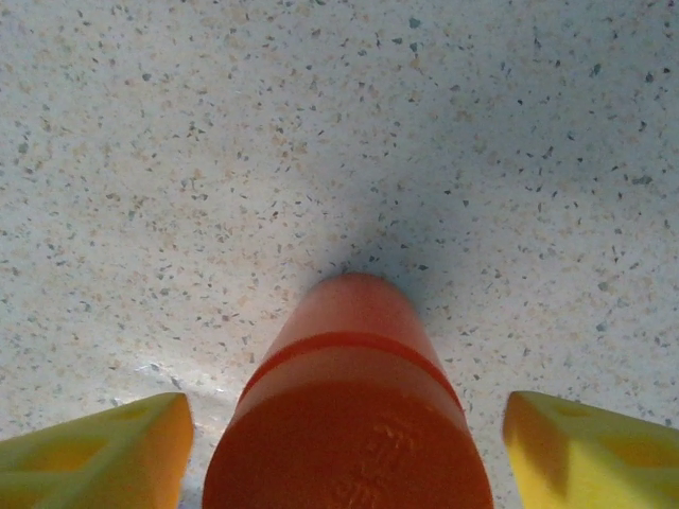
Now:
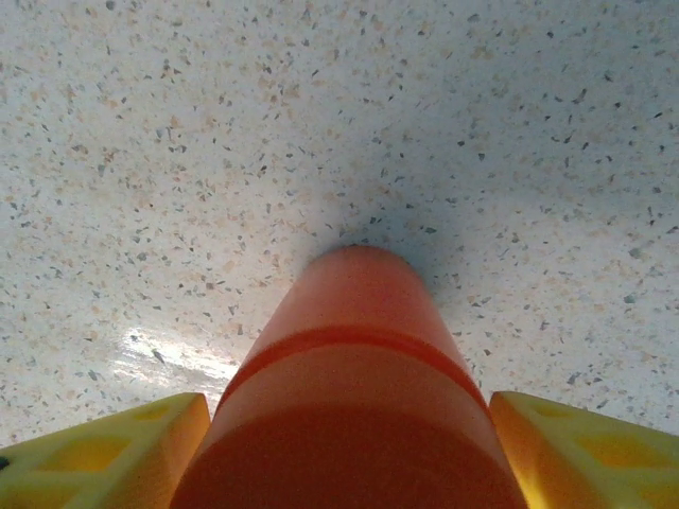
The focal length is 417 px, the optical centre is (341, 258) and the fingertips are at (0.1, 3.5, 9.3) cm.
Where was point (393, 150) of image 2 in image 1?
[388, 197]
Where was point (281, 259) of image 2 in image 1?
[290, 293]
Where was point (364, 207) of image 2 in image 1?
[364, 247]
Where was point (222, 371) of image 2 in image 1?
[234, 397]
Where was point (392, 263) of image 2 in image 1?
[385, 289]
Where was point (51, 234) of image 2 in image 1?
[83, 272]
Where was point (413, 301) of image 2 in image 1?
[403, 318]
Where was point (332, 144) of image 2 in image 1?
[336, 193]
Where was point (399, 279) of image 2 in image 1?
[391, 300]
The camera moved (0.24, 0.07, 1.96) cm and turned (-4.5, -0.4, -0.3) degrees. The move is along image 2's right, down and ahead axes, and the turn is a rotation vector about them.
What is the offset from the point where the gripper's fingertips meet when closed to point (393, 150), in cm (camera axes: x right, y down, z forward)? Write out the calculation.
Match in image 1: (388, 197)
Lens distortion: small, but the point shifts too little to triangulate reliably
Depth by eye ~ 14.7 cm
Right of the camera = (x - centre x) * depth / focal length = (393 - 341) * 14.7 / 417 = 1.8 cm
Down from the camera = (y - centre y) * depth / focal length = (150 - 258) * 14.7 / 417 = -3.8 cm
From the fingertips = (right, down, depth) - fingertips = (1.8, -3.8, 14.7) - (0.1, 3.5, 9.3) = (1.7, -7.3, 5.4) cm
Between the fingers? no
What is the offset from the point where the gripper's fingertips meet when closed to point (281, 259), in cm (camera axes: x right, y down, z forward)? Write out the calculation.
Match in image 1: (290, 293)
Lens distortion: small
With the camera's turn undone = (290, 293) rotated by (4.5, 0.4, 0.3) degrees = (293, 260)
Shift in x = 293 - 281 = 12 px
Pixels from centre = 293 - 341 = -48 px
Depth = (focal length * move right - pixels from centre * move ahead) / shift = (417 * 0.24 - (-48) * 1.96) / 12 = (100.08 - (-94.08)) / 12 = 194.16 / 12 = 16.2 cm
Right of the camera = (x - centre x) * depth / focal length = (281 - 341) * 16.2 / 417 = -2.3 cm
Down from the camera = (y - centre y) * depth / focal length = (259 - 258) * 16.2 / 417 = 0.0 cm
From the fingertips = (right, down, depth) - fingertips = (-2.3, 0.0, 16.2) - (0.1, 3.5, 9.3) = (-2.4, -3.5, 6.9) cm
Between the fingers? no
